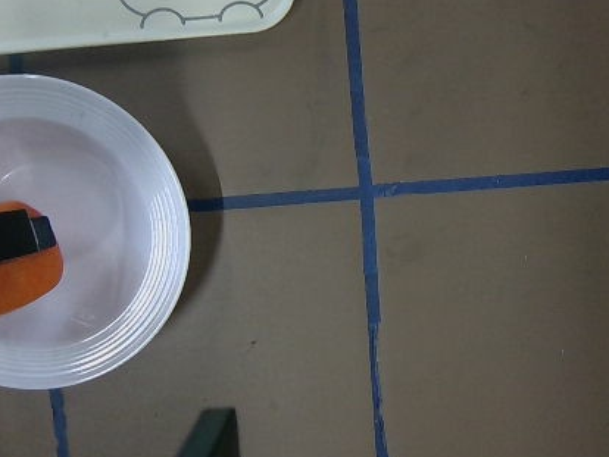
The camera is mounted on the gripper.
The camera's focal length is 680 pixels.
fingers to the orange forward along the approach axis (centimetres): 25
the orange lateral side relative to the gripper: left
